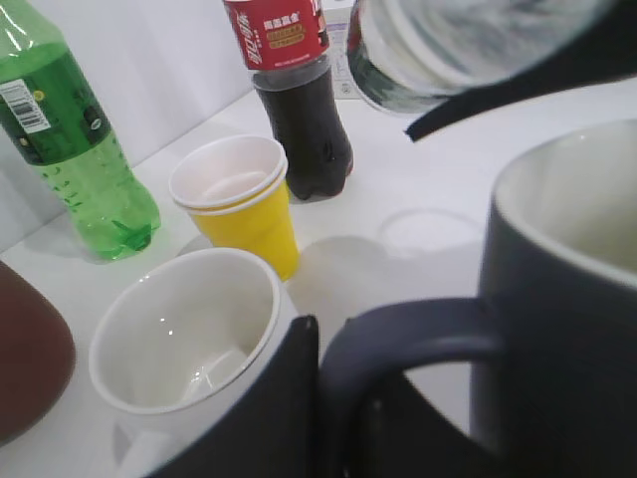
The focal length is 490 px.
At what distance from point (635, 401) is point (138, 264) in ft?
1.186

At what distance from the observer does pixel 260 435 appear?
7.1 cm

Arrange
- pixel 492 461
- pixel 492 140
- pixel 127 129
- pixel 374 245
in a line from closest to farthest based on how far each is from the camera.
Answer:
1. pixel 492 461
2. pixel 374 245
3. pixel 492 140
4. pixel 127 129

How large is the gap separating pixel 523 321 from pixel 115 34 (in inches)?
18.64

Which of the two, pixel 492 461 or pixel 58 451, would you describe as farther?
pixel 58 451

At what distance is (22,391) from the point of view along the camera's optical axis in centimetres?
26.8

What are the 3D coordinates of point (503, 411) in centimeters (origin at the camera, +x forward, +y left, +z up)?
(8.5, -3.2, -3.3)

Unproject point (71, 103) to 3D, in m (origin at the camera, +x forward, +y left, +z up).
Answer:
(0.316, 0.158, 0.076)

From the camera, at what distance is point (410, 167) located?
40.0 cm

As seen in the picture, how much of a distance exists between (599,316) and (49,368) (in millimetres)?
298

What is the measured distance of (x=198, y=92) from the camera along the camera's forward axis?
537 mm

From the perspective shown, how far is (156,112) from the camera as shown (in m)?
0.507

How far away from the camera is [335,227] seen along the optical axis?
361mm

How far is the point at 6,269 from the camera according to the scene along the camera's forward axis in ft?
0.908

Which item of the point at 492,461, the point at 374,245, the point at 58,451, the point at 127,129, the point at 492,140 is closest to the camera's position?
the point at 492,461

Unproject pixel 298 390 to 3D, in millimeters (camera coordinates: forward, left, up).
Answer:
(84, 3, -29)

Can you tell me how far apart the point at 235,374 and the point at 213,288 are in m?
0.073

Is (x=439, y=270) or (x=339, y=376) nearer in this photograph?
(x=339, y=376)

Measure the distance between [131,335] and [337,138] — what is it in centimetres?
21.8

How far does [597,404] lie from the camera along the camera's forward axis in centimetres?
6.9

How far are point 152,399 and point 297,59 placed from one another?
8.61 inches

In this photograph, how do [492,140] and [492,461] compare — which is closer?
[492,461]

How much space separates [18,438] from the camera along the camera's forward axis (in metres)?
0.278
